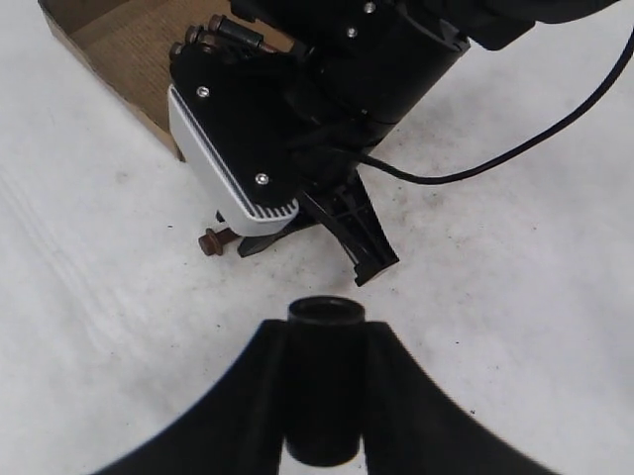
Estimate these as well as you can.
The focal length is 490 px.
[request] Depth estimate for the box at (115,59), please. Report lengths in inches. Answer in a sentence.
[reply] The box at (115,59) lies at roughly 14.9 in from the camera.
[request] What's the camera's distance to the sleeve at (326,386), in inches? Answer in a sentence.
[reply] The sleeve at (326,386) appears at a camera distance of 4.1 in.
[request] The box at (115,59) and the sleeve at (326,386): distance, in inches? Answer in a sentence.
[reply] The estimated distance from the sleeve at (326,386) to the box at (115,59) is 13.9 in.
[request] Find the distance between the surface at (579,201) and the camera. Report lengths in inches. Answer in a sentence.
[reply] The surface at (579,201) has a depth from the camera of 16.2 in.
